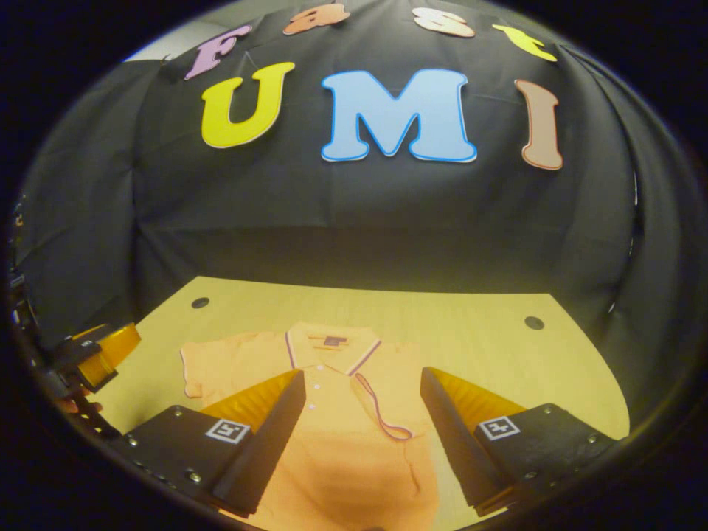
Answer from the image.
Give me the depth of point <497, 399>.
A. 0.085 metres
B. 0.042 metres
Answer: A. 0.085 metres
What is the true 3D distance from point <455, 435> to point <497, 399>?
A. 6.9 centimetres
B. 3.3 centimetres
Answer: B. 3.3 centimetres
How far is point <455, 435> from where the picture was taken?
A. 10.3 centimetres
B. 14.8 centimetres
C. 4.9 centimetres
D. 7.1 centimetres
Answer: D. 7.1 centimetres
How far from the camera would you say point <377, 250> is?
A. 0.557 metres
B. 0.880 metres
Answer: A. 0.557 metres
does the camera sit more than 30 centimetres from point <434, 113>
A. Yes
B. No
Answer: A. Yes
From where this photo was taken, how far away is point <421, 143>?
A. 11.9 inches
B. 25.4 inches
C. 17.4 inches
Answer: C. 17.4 inches
